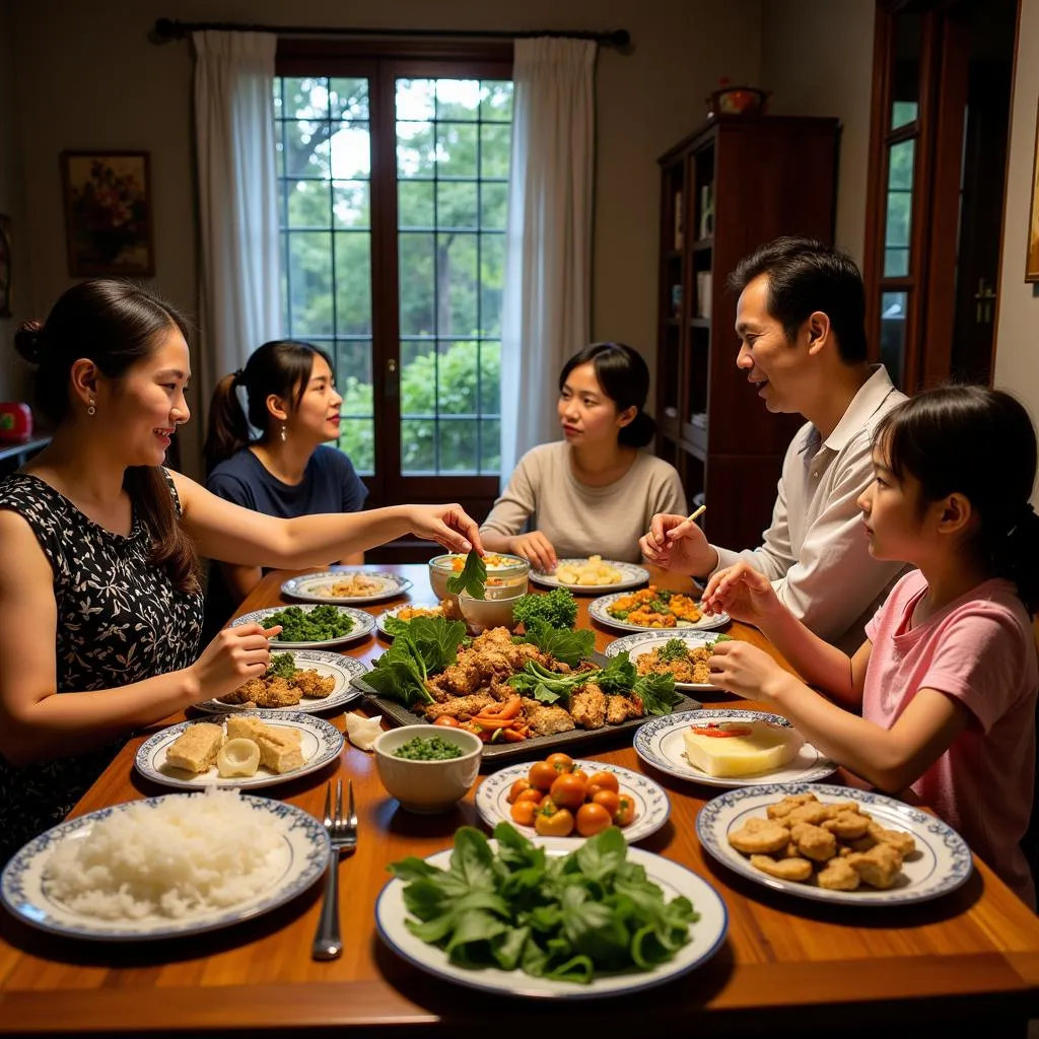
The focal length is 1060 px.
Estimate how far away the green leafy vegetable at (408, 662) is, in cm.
166.0
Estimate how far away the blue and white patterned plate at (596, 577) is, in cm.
250.2
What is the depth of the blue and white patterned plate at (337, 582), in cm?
243.4
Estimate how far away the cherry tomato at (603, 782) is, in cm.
123.4
